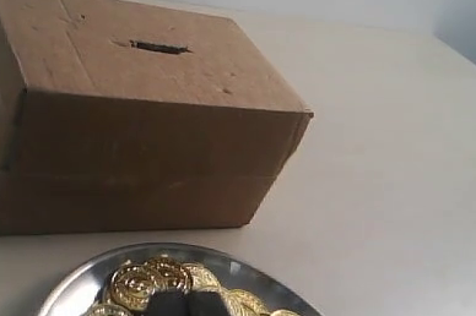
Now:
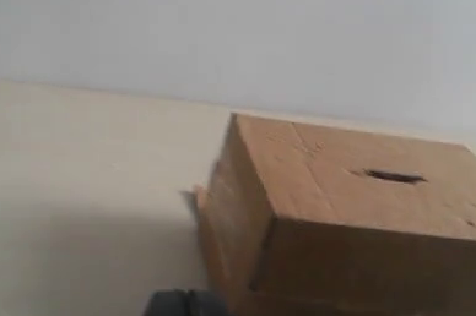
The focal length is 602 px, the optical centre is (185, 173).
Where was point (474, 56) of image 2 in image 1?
out of view
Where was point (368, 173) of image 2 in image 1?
[133, 44]
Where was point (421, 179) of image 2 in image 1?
[186, 50]
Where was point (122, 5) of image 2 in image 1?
out of view
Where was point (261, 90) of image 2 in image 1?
out of view
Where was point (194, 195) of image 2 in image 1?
out of view
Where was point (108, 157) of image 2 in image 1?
out of view
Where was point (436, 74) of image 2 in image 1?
out of view
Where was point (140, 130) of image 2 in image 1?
out of view
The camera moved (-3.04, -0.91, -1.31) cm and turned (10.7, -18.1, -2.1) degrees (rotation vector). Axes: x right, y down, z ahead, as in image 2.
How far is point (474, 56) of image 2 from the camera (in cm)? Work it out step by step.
Match in image 1: out of view, so can't triangulate
Estimated depth ~ 77.1 cm
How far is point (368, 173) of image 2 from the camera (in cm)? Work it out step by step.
Match in image 1: (133, 44)
Lens distortion: small
With the camera's turn undone = (133, 44) rotated by (-10.7, 18.1, 2.1) degrees = (328, 159)
Parallax in x = 328 - 368 = -40 px
Pixels from centre = 328 - 185 = 143 px
Depth = (focal length * move right - pixels from centre * move ahead) / parallax = (602 * (-3.04) - 143 * (-1.31)) / (-40) = (-1830.08 - (-187.33)) / (-40) = -1642.75 / (-40) = 41.1 cm
